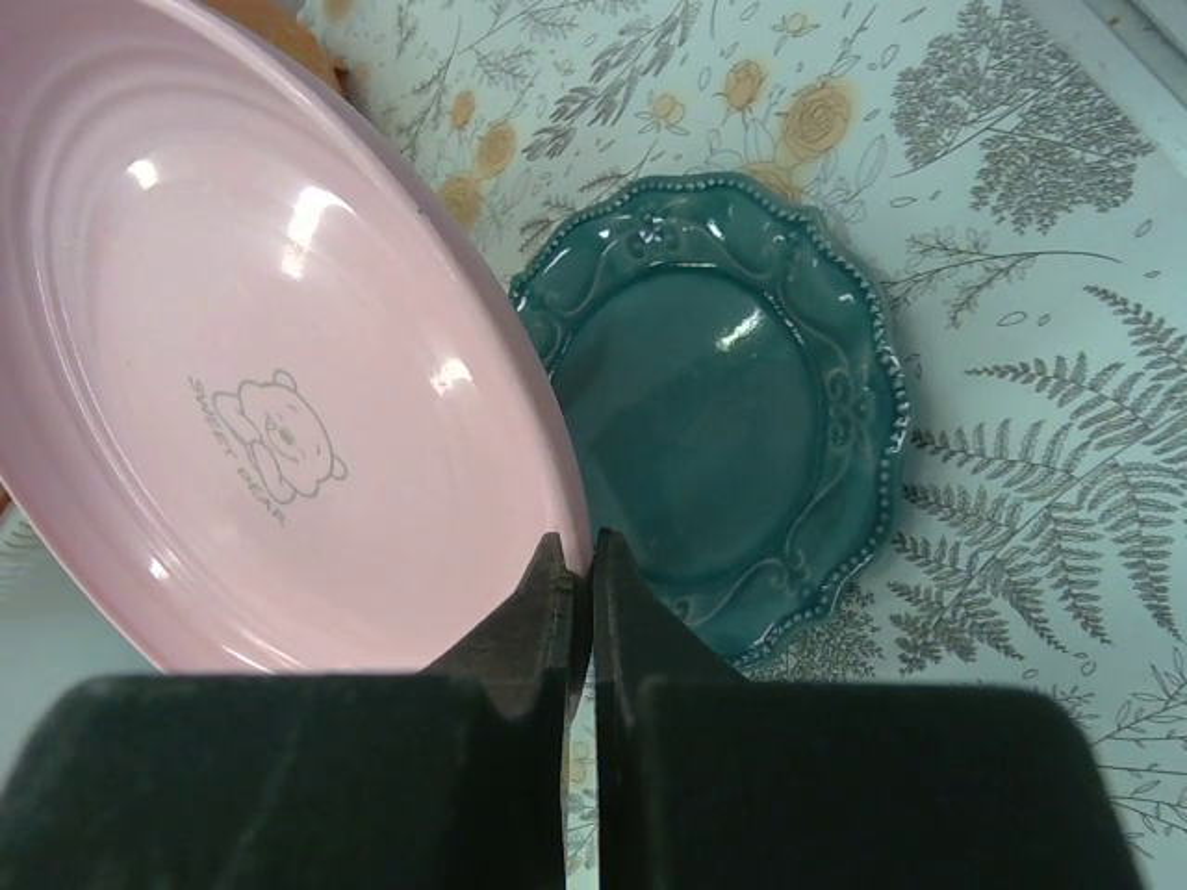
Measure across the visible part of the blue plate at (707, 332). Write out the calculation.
Real span ≈ 18.6 cm
Edge pixels: (653, 178), (811, 619)
Span in the image = sqrt((811 - 653)^2 + (619 - 178)^2) = 468 px
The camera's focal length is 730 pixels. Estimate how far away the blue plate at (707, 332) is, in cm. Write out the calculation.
Depth = focal length * real span / span in the image = 730 * 18.6 / 468 = 29.0 cm
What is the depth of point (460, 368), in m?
0.14
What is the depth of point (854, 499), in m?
0.25
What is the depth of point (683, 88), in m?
0.32
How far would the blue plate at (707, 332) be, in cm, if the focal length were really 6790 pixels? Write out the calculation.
Depth = focal length * real span / span in the image = 6790 * 18.6 / 468 = 269.9 cm
